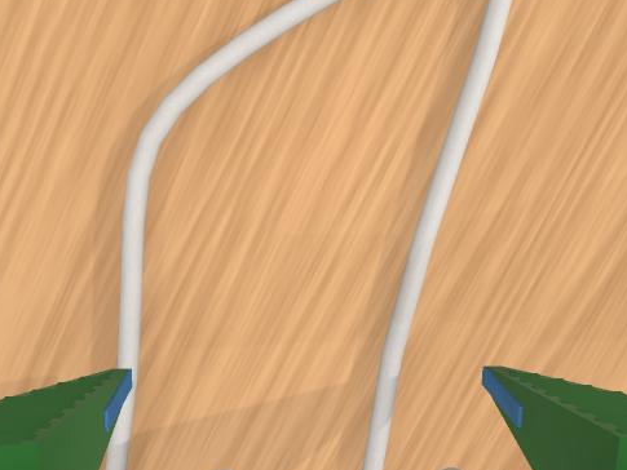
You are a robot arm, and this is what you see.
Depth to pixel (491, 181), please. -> 5 in
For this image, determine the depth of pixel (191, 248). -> 5 in
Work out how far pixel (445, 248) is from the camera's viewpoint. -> 5 in
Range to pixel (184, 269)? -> 5 in
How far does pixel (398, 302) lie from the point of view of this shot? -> 5 in
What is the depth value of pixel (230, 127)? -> 5 in
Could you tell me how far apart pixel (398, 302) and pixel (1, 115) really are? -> 5 in
